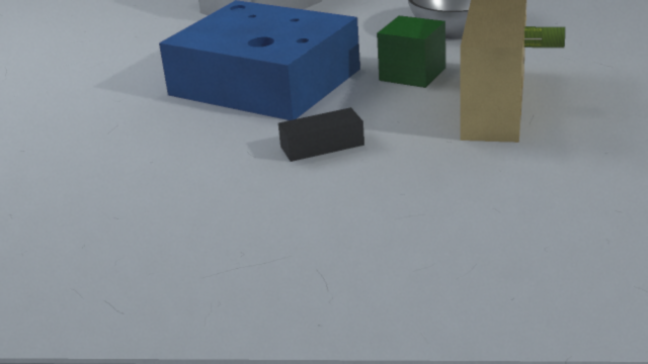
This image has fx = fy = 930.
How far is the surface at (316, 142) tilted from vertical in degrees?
0
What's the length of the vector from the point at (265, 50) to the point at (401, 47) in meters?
0.128
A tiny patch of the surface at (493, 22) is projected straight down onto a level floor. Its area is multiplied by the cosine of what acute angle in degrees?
0
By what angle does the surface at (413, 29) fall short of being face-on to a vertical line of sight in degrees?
0
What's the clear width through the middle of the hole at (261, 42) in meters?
0.025
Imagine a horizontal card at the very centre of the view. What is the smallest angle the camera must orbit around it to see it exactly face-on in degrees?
60
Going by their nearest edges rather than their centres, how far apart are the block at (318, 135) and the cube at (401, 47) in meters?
0.103
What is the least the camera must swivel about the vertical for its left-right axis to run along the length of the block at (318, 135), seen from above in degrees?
18
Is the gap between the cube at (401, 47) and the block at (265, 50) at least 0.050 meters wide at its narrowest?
No
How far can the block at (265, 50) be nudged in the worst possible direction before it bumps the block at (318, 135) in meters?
0.041
